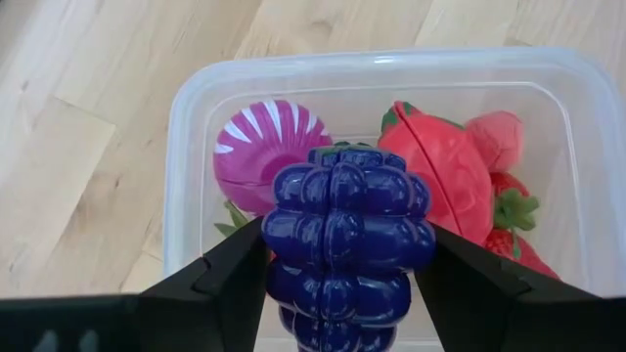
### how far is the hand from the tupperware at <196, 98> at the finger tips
Roughly 81 millimeters.

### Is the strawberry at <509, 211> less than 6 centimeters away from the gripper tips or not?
Nope.

